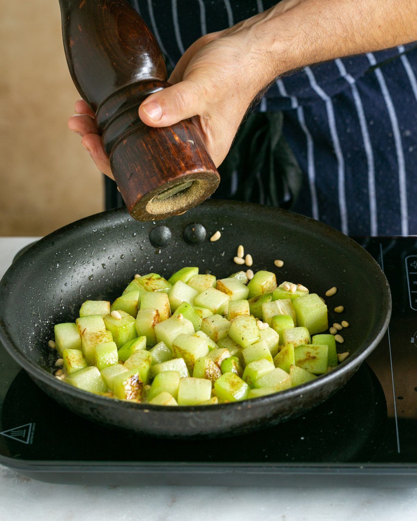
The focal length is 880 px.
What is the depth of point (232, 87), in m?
0.642
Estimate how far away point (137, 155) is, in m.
0.550
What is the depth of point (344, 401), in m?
0.594
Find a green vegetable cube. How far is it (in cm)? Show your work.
Position in the image: (189, 349)
Edge pixels: (172, 342), (205, 356)
Span in the image = sqrt((205 - 172)^2 + (356 - 342)^2) = 36 px
Real span: about 2.4 cm
Depth = focal length * real span / span in the image = 880 * 2.4 / 36 = 58.7 cm
